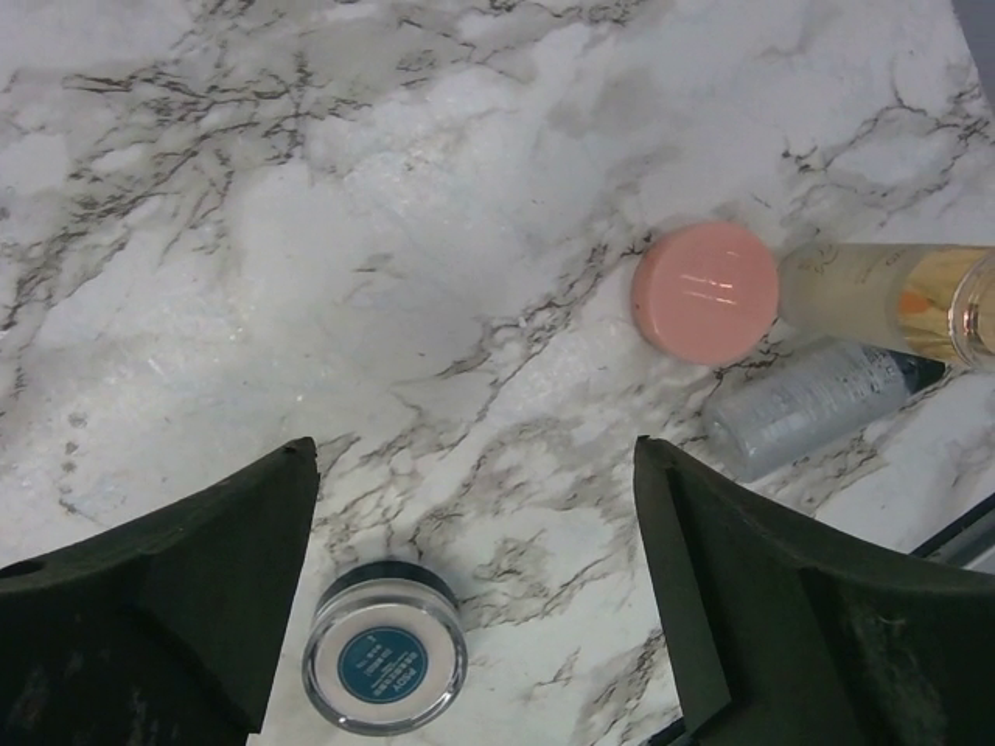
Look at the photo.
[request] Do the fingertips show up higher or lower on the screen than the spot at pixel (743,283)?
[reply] lower
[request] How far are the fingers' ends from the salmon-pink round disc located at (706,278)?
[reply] 12.8 centimeters
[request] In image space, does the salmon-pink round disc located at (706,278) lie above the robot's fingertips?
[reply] yes
